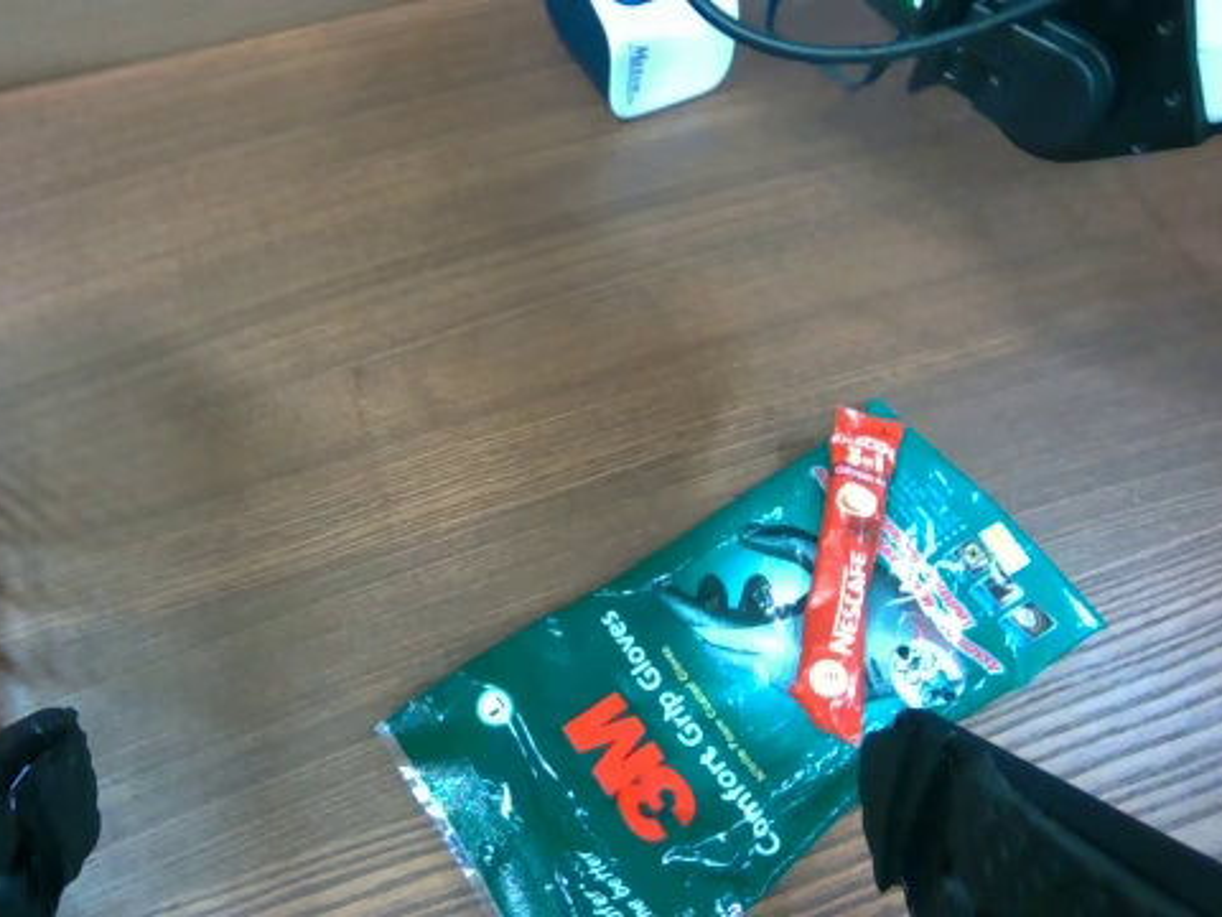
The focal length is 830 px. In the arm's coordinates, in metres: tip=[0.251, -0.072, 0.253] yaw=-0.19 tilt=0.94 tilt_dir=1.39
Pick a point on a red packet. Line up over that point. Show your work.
Red packet: at (831, 691)
Spot straight below the gripper: (491, 848)
Error right in the picture ≈ 0.140 m
Error up in the picture ≈ 0.061 m
Picture right, in the arm's axes = (cos(yaw), sin(yaw)) = (cos(-0.19), sin(-0.19)) = (0.982, -0.189)
Picture up, in the arm's axes = (-sin(yaw), cos(yaw)) = (0.189, 0.982)
Move = error right * picture right + error up * picture up = 0.140 * (0.982, -0.189) + 0.061 * (0.189, 0.982) = (0.149, 0.033) m
New position = tip + move = (0.251, -0.072) + (0.149, 0.033) = (0.400, -0.039) m
Distance to move = sqrt(0.149^2 + 0.033^2) = 0.153 m
Lined up before the move (within 0.02 m)? 0.153 >= 0.02, so no
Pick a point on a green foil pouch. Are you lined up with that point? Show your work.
Green foil pouch: at (627, 775)
Spot straight below the gripper: (491, 848)
Error right in the picture ≈ 0.054 m
Error up in the picture ≈ 0.027 m
Picture right, in the arm's axes = (cos(yaw), sin(yaw)) = (cos(-0.19), sin(-0.19)) = (0.982, -0.189)
Picture up, in the arm's axes = (-sin(yaw), cos(yaw)) = (0.189, 0.982)
Move = error right * picture right + error up * picture up = 0.054 * (0.982, -0.189) + 0.027 * (0.189, 0.982) = (0.058, 0.016) m
New position = tip + move = (0.251, -0.072) + (0.058, 0.016) = (0.309, -0.056) m
Distance to move = sqrt(0.058^2 + 0.016^2) = 0.060 m
Lined up (within 0.02 m)? 0.060 >= 0.02, so no
